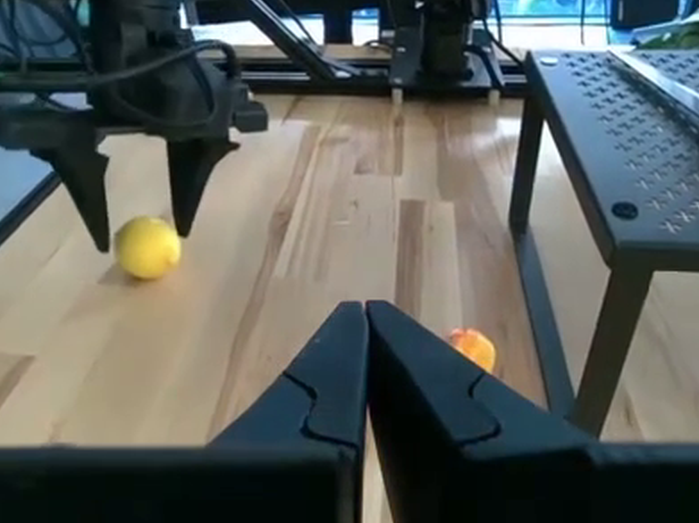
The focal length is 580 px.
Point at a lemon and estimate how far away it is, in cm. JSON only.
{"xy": [149, 247], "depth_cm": 40.0}
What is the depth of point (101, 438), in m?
0.310
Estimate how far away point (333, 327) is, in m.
0.092
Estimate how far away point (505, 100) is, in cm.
64.7
